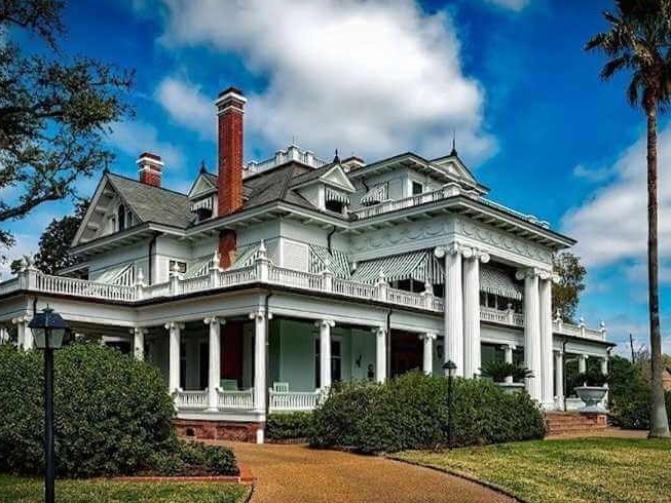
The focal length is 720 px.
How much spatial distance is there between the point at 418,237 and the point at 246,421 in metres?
10.9

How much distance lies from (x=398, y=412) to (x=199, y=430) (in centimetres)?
884

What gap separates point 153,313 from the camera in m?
28.2

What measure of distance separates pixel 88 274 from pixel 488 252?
20.2 metres

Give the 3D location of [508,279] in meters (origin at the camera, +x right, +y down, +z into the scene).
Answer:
(8.27, 1.35, 34.23)

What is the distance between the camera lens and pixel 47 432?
9.30m

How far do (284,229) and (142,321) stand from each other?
261 inches

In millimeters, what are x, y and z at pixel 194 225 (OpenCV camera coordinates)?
(-6152, -1141, 31977)

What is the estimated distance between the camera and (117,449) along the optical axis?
44.0 ft

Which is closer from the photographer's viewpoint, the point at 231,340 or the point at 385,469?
the point at 385,469

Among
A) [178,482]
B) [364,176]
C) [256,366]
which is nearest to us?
[178,482]

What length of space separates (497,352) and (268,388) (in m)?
18.8

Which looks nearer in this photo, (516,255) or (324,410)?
(324,410)

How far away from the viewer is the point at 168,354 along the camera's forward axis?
33.0 metres

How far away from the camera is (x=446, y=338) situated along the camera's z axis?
1135 inches

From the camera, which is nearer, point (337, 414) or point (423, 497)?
point (423, 497)

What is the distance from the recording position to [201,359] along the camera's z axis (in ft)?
102

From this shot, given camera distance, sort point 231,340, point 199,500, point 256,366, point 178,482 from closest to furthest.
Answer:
point 199,500, point 178,482, point 256,366, point 231,340

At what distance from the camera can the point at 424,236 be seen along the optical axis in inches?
1154

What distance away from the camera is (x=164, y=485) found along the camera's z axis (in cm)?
1223

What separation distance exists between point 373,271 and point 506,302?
11097 millimetres

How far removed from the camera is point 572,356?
44783 mm

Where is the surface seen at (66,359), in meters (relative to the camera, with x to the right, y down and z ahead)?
(-5.21, 2.11, 14.22)
